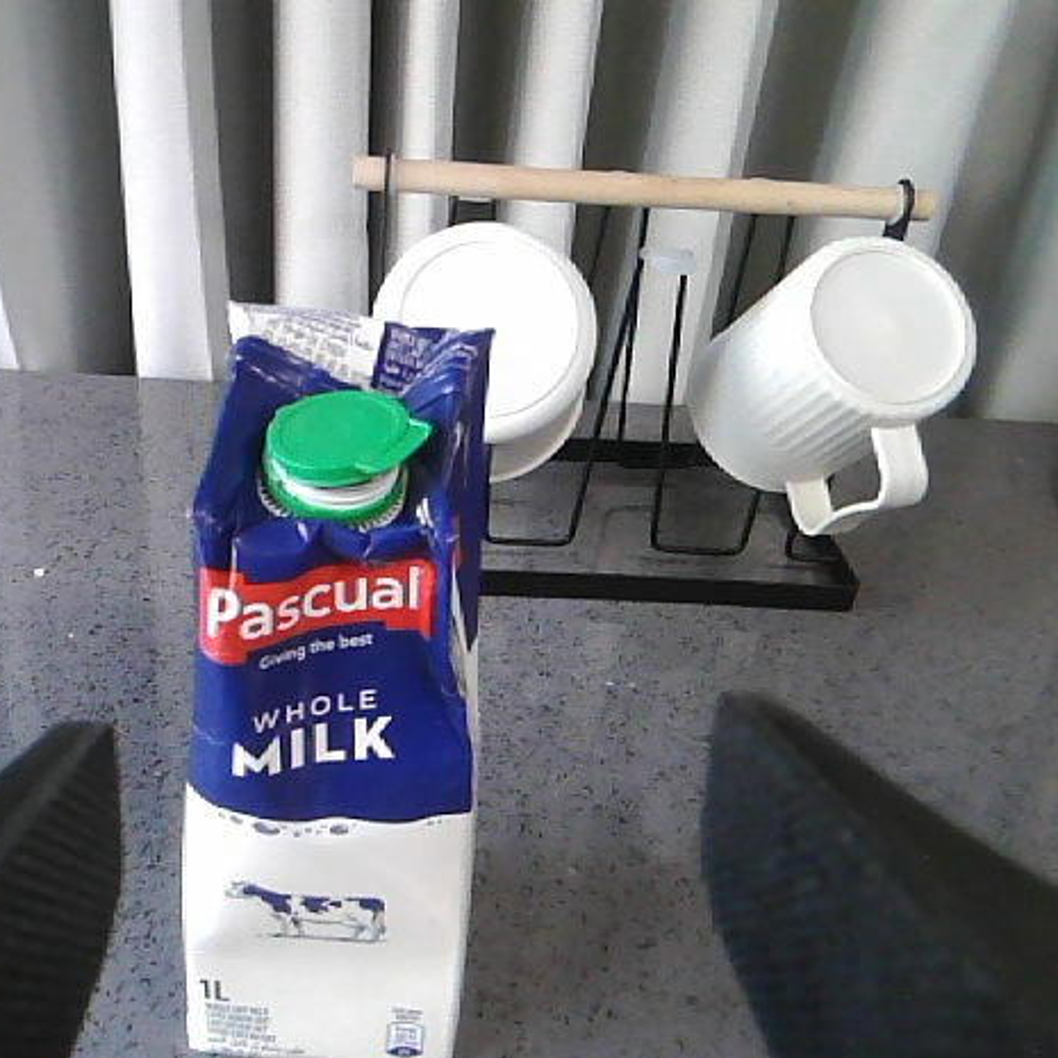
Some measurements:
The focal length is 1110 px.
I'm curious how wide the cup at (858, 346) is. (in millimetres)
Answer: approximately 115 millimetres
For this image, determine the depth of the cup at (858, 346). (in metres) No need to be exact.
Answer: approximately 0.42 metres
